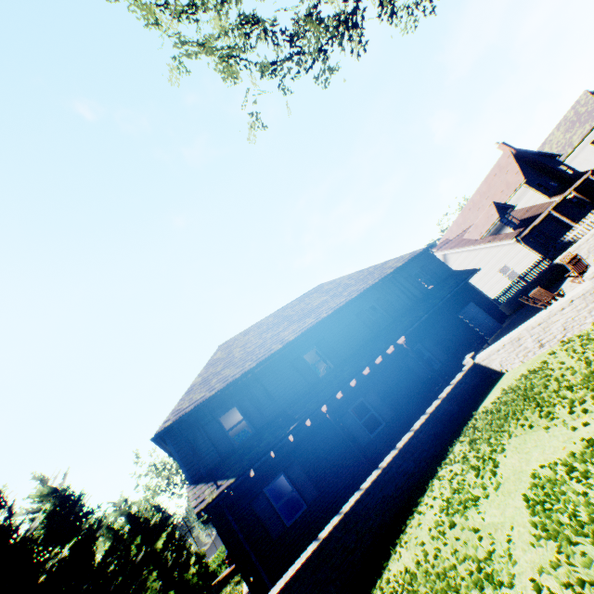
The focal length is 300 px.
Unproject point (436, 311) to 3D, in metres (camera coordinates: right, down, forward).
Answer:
(8.79, 0.91, 18.69)

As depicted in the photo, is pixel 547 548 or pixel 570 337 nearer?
pixel 547 548

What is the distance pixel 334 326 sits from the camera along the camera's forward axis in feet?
55.6

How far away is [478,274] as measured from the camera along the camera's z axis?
91.6 ft

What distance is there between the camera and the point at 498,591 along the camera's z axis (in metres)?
3.88

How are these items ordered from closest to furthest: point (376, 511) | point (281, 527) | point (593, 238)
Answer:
point (376, 511), point (281, 527), point (593, 238)

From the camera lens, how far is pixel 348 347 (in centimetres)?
1627

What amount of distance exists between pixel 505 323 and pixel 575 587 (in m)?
18.0

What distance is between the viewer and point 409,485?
820 centimetres

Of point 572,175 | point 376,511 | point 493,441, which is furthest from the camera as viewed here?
point 572,175

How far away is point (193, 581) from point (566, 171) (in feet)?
183

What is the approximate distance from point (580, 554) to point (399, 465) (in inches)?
218

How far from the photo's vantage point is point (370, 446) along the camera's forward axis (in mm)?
13430

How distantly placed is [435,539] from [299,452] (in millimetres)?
7872

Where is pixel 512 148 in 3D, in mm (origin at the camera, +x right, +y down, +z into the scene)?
(24453, -16776, 33656)

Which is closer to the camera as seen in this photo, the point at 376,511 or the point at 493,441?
the point at 493,441

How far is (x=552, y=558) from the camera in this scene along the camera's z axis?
3572mm

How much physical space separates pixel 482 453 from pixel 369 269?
17052 mm

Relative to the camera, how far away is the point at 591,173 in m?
31.6

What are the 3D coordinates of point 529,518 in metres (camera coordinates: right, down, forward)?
(3.38, 3.22, 4.32)

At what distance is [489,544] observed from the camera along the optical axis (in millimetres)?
4559

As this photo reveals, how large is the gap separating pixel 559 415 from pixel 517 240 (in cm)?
2388

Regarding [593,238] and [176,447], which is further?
[593,238]
